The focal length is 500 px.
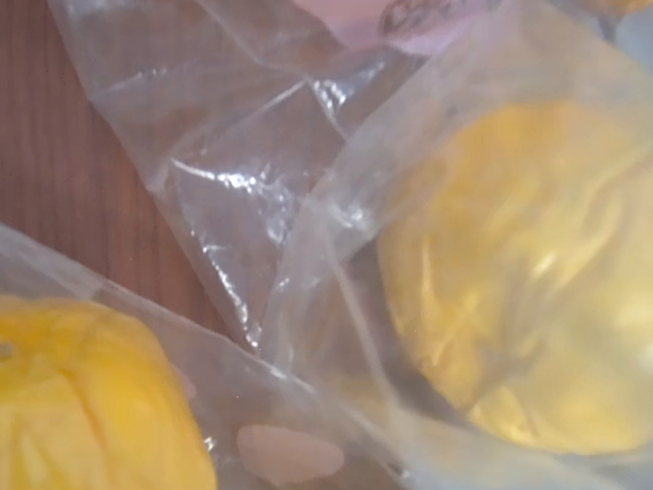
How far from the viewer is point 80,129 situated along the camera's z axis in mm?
106

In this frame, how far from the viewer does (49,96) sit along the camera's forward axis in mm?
103

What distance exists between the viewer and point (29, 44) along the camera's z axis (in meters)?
0.10

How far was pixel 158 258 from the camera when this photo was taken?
111 mm

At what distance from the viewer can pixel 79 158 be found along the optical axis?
105 mm
